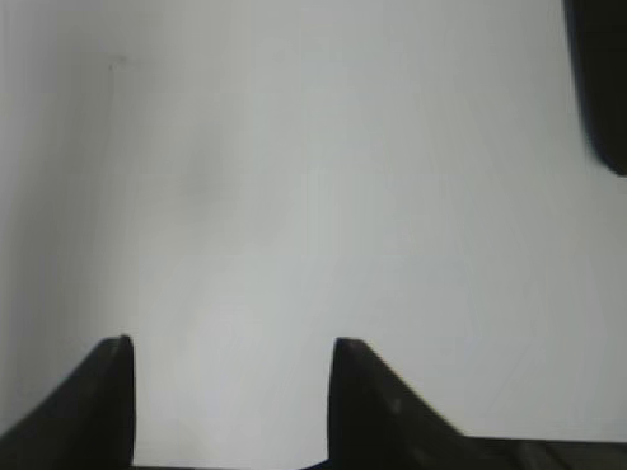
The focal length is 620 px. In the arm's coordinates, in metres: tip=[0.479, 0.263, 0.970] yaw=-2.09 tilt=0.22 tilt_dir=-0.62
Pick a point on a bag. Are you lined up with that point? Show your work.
Bag: at (600, 45)
Spot straight below the gripper: (220, 225)
Offset right in the image ≈ 0.180 m
Offset up in the image ≈ 0.089 m
Image right, in the arm's axes = (cos(yaw), sin(yaw)) = (cos(-2.09), sin(-2.09)) = (-0.496, -0.868)
Image up, in the arm's axes = (-sin(yaw), cos(yaw)) = (0.868, -0.496)
Move = offset right * image right + offset up * image up = 0.180 * (-0.496, -0.868) + 0.089 * (0.868, -0.496) = (-0.012, -0.200) m
Target = tip + move = (0.479, 0.263) + (-0.012, -0.200) = (0.467, 0.063) m
Length of the move = sqrt((-0.012)^2 + (-0.200)^2) = 0.200 m
Lined up (within 0.02 m)? 0.200 >= 0.02, so no
